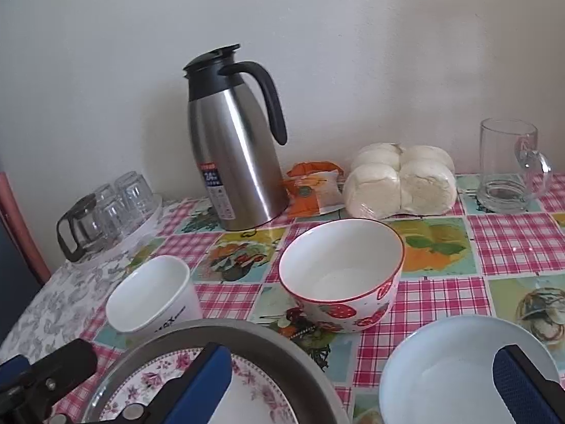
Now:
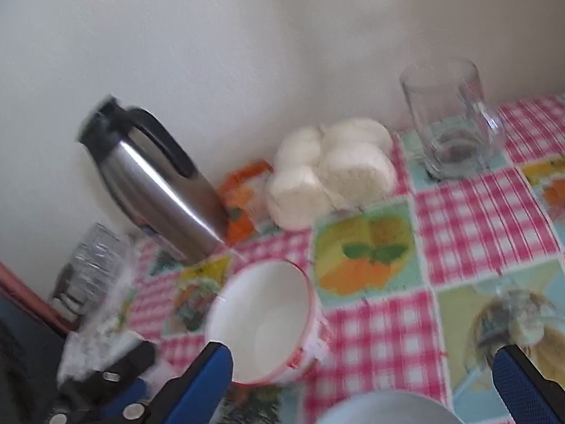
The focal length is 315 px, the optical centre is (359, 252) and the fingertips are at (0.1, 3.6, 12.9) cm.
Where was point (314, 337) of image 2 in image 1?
[392, 287]
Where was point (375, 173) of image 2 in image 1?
[447, 186]
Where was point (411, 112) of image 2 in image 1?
[480, 152]
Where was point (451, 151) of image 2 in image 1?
[499, 192]
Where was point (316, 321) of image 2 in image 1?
[397, 274]
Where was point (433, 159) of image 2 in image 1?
[485, 195]
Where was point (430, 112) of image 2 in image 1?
[497, 153]
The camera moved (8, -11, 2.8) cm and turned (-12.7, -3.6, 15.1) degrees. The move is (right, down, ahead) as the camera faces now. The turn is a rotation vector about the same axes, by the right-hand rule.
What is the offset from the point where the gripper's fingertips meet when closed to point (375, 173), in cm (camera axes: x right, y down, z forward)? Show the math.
Same point in image 1: (447, 186)
Lens distortion: small
With the camera's turn undone = (447, 186) rotated by (12.7, 3.6, -15.1) degrees = (445, 80)
Parallax in y = 80 - 173 = -93 px
Pixels from centre = 80 - 252 = -172 px
Depth = (focal length · move down - pixels from centre · move ahead) / parallax = (315 · (-11) - (-172) · 2.8) / (-93) = (-3465 - (-481.6)) / (-93) = -2983.4 / (-93) = 32.1 cm
Right of the camera ≈ 1.6 cm
Down from the camera ≈ -8.3 cm
From the fingertips = (right, down, depth) - fingertips = (1.6, -8.3, 32.1) - (0.1, 3.6, 12.9) = (1.5, -11.9, 19.2) cm
Between the fingers? no
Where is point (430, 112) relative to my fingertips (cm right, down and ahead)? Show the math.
Same point in image 1: (497, 153)
Lens distortion: too large to triangulate
Depth ≈ 28.6 cm
Right of the camera ≈ 7.0 cm
Down from the camera ≈ -14.0 cm
From the fingertips = (right, down, depth) - fingertips = (7.0, -14.0, 28.6) - (0.1, 3.6, 12.9) = (6.9, -17.6, 15.7) cm
Between the fingers? no
